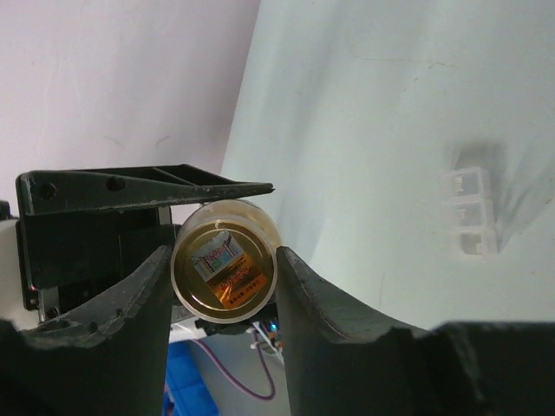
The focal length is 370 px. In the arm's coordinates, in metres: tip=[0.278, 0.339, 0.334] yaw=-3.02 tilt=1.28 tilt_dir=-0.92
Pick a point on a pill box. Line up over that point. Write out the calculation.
Pill box: pixel (471, 212)
Spot straight below the gripper: (552, 247)
Error right in the picture: about -0.060 m
Error up in the picture: about 0.034 m
Picture right, in the arm's axes = (cos(yaw), sin(yaw)) = (cos(-3.02), sin(-3.02)) = (-0.993, -0.121)
Picture up, in the arm's axes = (-sin(yaw), cos(yaw)) = (0.121, -0.993)
Move = error right * picture right + error up * picture up = -0.060 * (-0.993, -0.121) + 0.034 * (0.121, -0.993) = (0.064, -0.027) m
Goal = tip + move = (0.278, 0.339) + (0.064, -0.027) = (0.342, 0.312) m
Length of the move = sqrt(0.064^2 + (-0.027)^2) = 0.069 m
Lined up before the move (within 0.02 m)? 0.069 >= 0.02, so no
